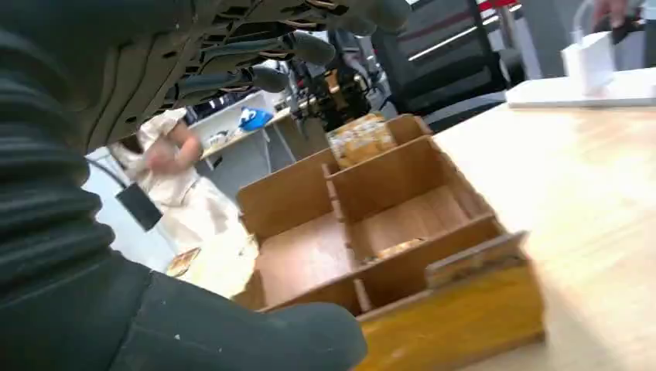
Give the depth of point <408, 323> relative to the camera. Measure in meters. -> 0.201 m
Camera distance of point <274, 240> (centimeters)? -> 34.2 cm
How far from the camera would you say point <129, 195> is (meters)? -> 0.471 m
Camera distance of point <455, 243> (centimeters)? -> 22.5 cm
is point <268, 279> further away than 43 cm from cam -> no
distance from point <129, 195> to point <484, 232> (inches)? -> 18.4 in
